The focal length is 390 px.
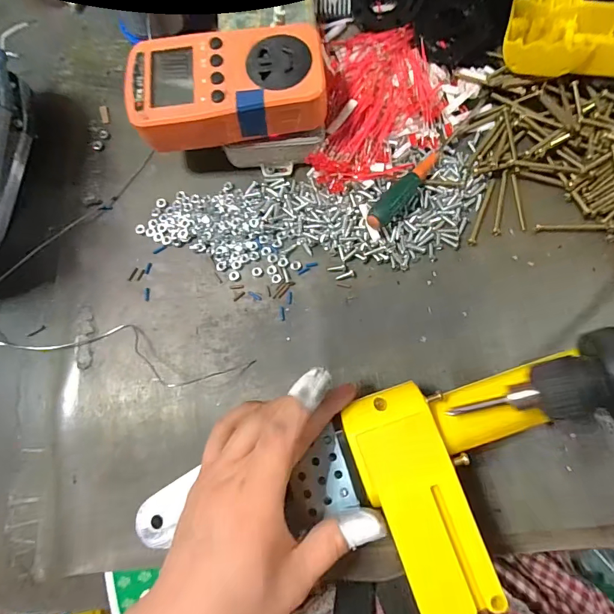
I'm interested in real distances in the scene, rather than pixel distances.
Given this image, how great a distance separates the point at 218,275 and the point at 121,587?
209 mm

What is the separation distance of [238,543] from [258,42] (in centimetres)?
28.8

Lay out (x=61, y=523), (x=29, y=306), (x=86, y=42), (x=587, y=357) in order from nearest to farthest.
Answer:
1. (x=587, y=357)
2. (x=61, y=523)
3. (x=29, y=306)
4. (x=86, y=42)

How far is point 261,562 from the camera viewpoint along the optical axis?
17.7 centimetres

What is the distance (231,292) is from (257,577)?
17.3 centimetres

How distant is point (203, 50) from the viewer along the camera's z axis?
9.96 inches

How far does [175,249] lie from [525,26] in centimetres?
32.2

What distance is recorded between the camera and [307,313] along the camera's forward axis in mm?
277

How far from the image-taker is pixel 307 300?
0.279 m

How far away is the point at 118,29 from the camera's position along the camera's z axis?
1.119 ft

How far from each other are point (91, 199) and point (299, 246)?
167mm

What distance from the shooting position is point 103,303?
0.936 ft

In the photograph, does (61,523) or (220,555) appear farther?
(61,523)

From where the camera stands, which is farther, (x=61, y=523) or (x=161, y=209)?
(x=161, y=209)

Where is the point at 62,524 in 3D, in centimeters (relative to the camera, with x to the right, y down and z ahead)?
(-15.4, 13.7, 24.7)

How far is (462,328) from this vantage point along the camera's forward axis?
27.1 cm

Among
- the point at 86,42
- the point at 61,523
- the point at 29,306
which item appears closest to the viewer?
the point at 61,523

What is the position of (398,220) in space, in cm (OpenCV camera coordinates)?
(6.7, -6.4, 28.5)

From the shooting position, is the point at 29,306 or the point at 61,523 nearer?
the point at 61,523

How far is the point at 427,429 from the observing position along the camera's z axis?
0.210 metres

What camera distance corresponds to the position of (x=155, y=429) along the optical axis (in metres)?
0.260

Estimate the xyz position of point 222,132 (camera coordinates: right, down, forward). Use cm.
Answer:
(-5.6, -11.5, 25.6)

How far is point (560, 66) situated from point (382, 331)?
0.772ft
